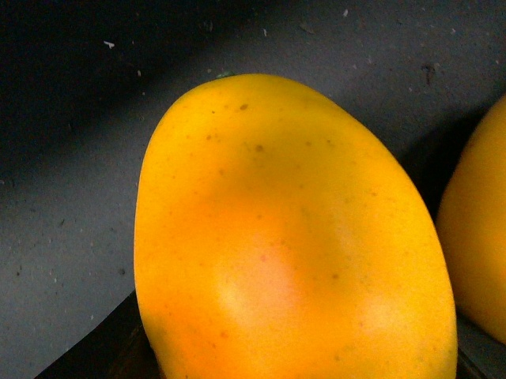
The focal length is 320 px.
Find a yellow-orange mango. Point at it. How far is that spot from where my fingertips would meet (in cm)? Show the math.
Where the fingertips would meet: at (277, 263), depth ≈ 10.0 cm
Yellow-orange mango: at (285, 237), depth ≈ 5.6 cm
Ahead = object depth - fingertip depth = 5.6 - 10.0 = -4.4 cm
Right of the fingertips ≈ -0.2 cm
Down from the fingertips ≈ -1.5 cm
Distance = sqrt(ahead^2 + right^2 + down^2) = sqrt((-4.4)^2 + (-0.2)^2 + (-1.5)^2) = 4.7 cm
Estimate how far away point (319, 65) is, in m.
0.10
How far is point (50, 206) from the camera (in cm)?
11.4
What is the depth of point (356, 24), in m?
0.10
